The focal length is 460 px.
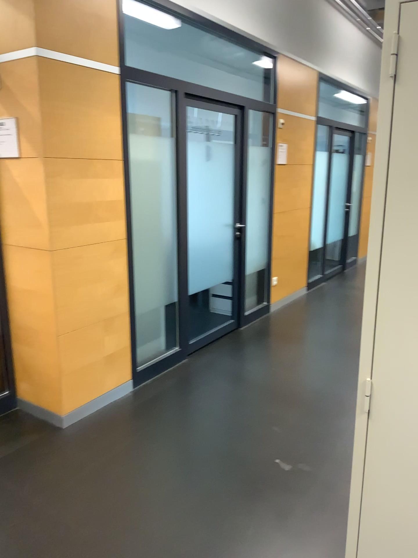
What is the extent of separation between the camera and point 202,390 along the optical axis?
3.26 m

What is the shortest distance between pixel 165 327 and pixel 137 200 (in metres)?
1.03

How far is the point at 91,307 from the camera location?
289 cm

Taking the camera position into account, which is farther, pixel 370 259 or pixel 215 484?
pixel 215 484

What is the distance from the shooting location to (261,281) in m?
4.73

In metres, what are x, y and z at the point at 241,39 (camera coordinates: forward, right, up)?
(4.03, 0.29, 2.03)

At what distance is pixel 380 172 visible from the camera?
108 centimetres

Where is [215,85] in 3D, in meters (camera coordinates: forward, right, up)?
(3.77, 0.06, 1.53)

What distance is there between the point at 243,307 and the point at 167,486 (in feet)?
8.04

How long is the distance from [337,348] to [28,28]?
10.5ft

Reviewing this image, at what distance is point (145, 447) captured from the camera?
8.43ft

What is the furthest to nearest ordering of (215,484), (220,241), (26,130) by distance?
(220,241) → (26,130) → (215,484)

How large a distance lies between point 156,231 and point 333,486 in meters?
2.10

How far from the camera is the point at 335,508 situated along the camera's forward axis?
83.1 inches

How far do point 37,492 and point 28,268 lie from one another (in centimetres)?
125

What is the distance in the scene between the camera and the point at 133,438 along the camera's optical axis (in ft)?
8.71

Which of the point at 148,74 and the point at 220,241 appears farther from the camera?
the point at 220,241

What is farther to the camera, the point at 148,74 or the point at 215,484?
the point at 148,74

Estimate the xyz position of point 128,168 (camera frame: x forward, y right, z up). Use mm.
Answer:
(3148, -541, 712)

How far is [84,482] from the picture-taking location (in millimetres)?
2281

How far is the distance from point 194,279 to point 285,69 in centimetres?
246

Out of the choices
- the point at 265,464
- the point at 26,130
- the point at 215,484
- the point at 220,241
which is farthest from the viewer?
the point at 220,241

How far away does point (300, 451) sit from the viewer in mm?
2535
